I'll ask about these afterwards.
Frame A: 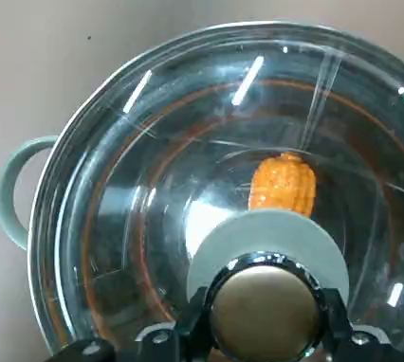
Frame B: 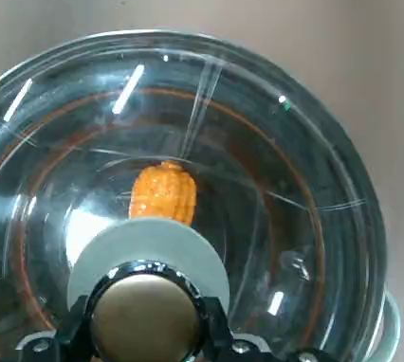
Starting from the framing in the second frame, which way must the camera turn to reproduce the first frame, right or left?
left
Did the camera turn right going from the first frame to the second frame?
yes
